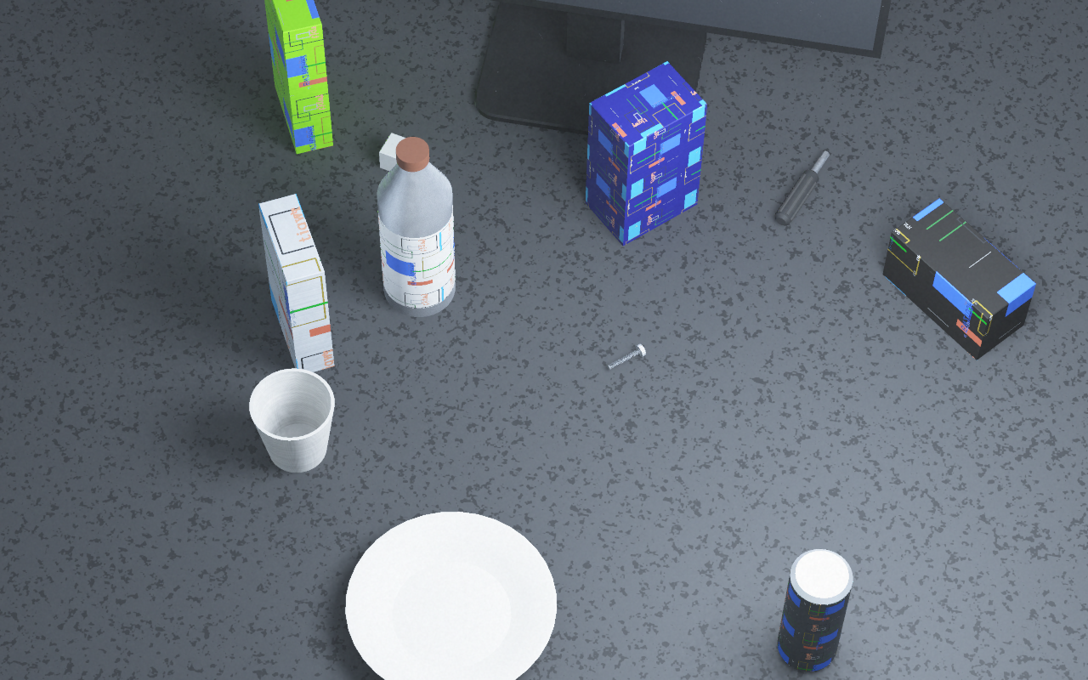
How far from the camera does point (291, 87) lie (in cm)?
248.6

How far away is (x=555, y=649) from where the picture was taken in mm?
2269

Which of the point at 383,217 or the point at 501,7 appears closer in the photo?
the point at 383,217

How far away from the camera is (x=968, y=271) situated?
7.917 ft

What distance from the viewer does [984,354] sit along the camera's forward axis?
244.5cm

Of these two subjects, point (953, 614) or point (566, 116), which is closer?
point (953, 614)

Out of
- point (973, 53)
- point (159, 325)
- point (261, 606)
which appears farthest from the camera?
point (973, 53)

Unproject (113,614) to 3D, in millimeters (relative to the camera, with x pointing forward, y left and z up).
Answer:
(2284, 383, -244)

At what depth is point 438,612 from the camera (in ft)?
7.492

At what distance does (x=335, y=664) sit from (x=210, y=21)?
757 millimetres

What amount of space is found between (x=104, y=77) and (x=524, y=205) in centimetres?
45.8

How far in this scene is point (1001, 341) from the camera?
2454 mm

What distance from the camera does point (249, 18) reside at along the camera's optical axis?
2670mm

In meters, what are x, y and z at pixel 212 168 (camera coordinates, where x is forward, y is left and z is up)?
(2.561, 0.330, 0.171)

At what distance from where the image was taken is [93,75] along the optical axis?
8.615ft

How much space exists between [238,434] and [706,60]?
0.641 metres

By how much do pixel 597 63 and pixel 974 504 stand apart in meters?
0.615

